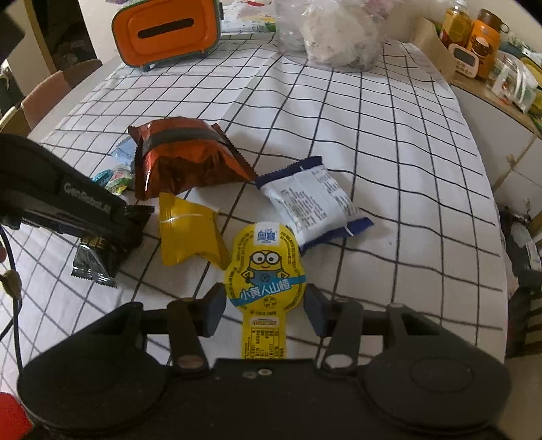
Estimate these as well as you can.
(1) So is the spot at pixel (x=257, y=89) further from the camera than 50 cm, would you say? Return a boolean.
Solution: false
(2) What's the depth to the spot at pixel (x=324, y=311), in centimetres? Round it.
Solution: about 9 cm
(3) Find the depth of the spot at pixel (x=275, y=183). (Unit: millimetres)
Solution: about 204 mm
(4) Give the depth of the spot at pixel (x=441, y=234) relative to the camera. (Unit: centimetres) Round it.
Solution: about 19 cm
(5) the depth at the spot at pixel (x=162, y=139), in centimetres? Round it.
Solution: about 17 cm
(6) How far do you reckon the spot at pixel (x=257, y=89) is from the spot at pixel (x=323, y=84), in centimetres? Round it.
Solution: about 10 cm
